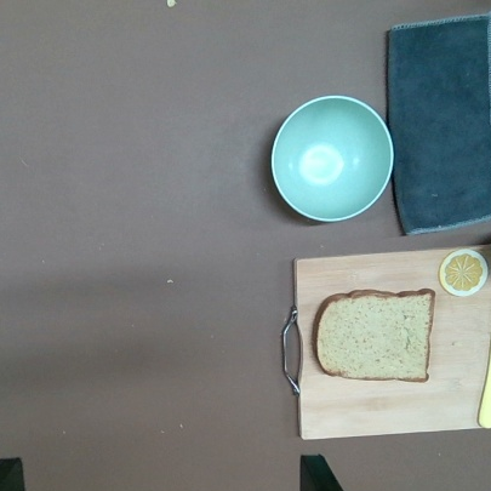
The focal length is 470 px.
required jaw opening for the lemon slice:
6 cm.
